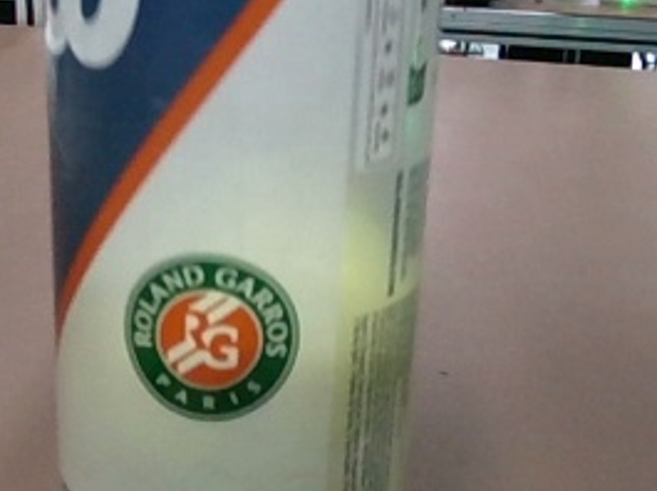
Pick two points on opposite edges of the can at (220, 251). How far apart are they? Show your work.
Real span ~ 6.8 cm
Endpoints: (53, 251), (422, 251)
Span in the image = 422 - 53 = 369 px
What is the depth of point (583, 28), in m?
1.76
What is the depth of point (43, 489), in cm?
31.7
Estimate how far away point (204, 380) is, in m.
0.17
